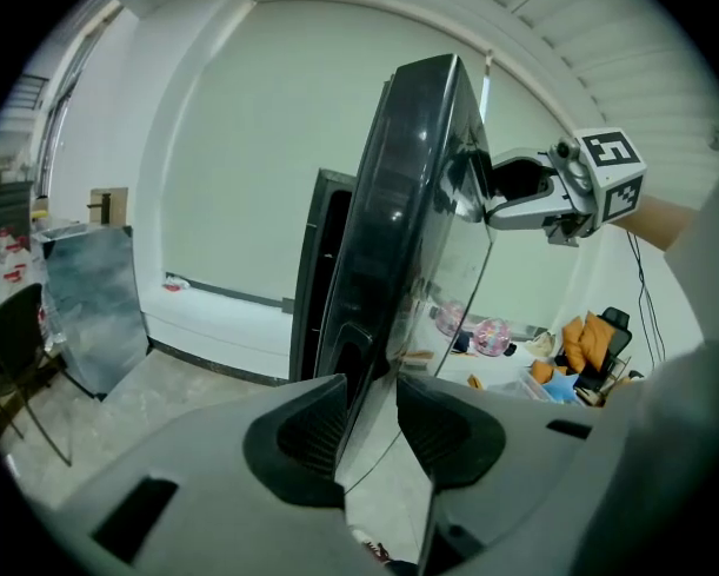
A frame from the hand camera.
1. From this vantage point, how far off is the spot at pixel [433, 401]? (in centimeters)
7.5 centimeters
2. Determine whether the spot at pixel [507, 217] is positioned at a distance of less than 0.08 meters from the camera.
Nope
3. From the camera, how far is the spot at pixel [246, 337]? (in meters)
0.858 meters
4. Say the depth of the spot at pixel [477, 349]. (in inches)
44.0 inches
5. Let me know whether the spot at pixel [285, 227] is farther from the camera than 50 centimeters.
Yep
